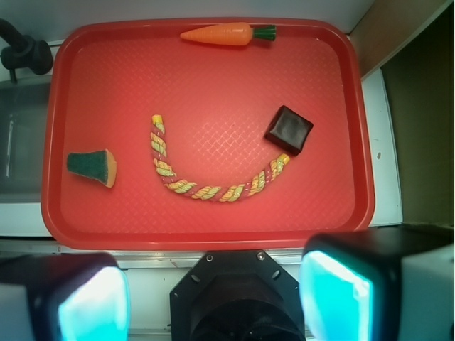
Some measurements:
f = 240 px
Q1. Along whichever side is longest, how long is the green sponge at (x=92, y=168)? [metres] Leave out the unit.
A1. 0.057

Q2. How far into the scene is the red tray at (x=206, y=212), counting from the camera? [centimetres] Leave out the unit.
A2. 28.4

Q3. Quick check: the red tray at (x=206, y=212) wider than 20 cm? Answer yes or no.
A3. yes

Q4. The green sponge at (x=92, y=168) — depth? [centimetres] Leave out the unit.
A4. 26.8

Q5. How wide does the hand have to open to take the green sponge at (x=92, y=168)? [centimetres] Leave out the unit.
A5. 3.4

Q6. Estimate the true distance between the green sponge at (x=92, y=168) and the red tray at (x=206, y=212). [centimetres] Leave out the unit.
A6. 14.3

